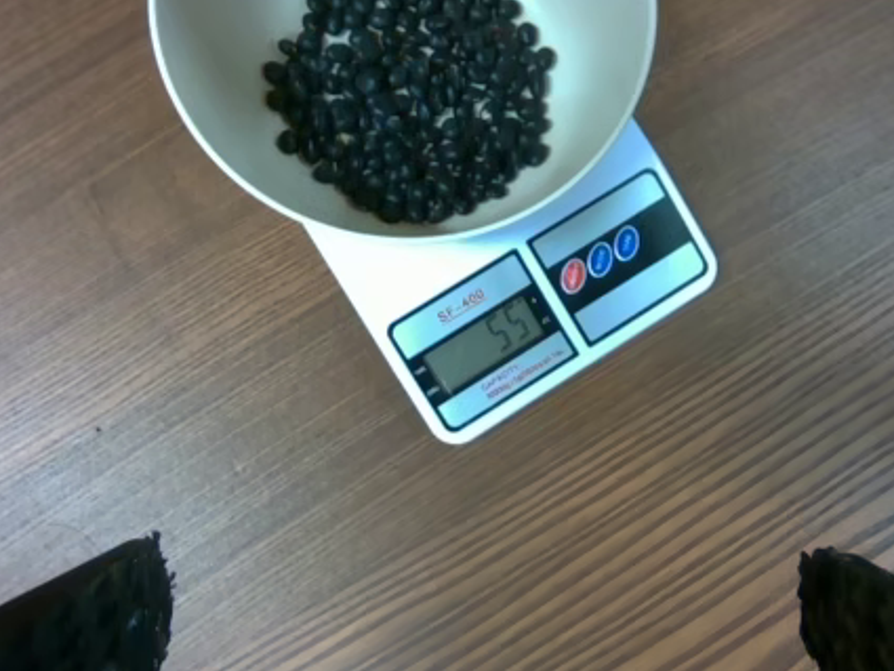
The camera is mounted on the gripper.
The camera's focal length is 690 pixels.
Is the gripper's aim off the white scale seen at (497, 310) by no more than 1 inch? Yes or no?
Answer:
No.
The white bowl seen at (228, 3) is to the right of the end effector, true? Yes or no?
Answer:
No.
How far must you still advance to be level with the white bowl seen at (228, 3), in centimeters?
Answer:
That'd be 21 centimeters.
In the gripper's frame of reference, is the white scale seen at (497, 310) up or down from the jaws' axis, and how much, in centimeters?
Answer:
You'd move 5 centimeters down.
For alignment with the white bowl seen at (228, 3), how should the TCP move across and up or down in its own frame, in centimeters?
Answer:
Move the gripper 10 centimeters left and 7 centimeters up.
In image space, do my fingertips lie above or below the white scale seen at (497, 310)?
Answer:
The fingertips appear below the white scale seen at (497, 310) in the shot.
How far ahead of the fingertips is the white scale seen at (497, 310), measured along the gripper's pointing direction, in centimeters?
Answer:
Something like 21 centimeters.
